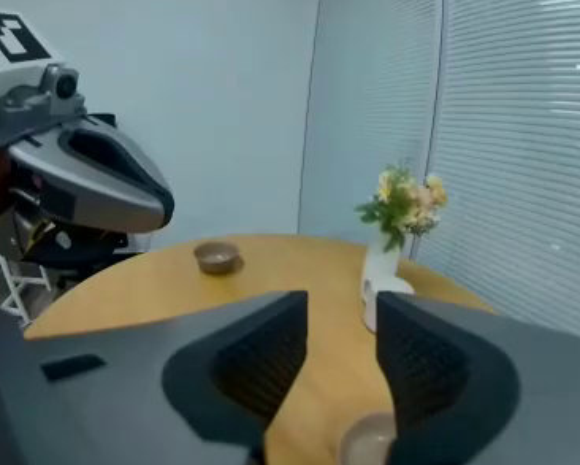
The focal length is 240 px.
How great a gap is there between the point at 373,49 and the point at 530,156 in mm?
852

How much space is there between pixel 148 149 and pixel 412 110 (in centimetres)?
165.0

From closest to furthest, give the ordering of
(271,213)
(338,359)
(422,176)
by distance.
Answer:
(338,359) < (422,176) < (271,213)

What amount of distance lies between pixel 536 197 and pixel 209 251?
86.4 centimetres

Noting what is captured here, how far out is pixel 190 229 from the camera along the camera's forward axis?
6.033 ft

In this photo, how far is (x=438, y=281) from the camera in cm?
61.2

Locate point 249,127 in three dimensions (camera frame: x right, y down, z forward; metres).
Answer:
(-0.313, -0.738, 1.631)

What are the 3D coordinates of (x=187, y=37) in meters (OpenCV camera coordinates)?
(-0.775, -1.269, 1.280)

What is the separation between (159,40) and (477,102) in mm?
1885

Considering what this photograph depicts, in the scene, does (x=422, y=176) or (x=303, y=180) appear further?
(x=303, y=180)

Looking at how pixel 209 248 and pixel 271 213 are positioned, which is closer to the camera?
pixel 209 248

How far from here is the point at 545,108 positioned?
1.042 feet

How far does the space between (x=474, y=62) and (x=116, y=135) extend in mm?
849

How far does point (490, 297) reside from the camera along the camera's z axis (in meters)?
0.56

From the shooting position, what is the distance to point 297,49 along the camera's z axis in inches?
58.61

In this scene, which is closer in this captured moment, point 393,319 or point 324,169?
point 393,319

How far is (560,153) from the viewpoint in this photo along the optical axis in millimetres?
318

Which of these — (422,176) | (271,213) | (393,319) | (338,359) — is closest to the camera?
(393,319)

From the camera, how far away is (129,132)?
143.6cm

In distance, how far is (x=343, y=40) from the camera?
1.05 meters

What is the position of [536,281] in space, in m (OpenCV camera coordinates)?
(0.612, 0.170, 0.431)

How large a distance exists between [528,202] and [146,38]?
2165mm

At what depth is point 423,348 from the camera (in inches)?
3.06
